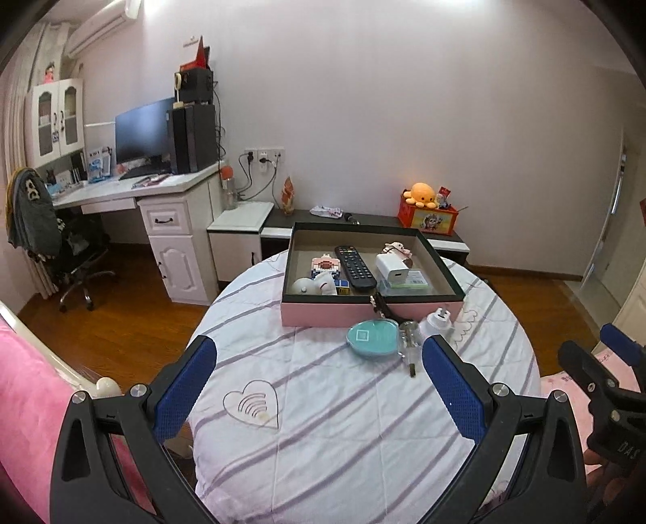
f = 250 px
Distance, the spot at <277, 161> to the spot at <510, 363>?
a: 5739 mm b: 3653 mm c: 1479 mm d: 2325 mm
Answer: c
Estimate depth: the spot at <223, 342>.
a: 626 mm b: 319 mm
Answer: b
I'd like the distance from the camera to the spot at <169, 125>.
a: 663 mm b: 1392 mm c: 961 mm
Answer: c
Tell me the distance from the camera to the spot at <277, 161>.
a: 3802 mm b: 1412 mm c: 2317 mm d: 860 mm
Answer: b
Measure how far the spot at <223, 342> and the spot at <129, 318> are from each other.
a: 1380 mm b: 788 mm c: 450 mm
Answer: a
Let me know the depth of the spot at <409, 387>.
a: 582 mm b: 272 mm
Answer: b
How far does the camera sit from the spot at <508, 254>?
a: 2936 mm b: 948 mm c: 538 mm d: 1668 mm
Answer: d
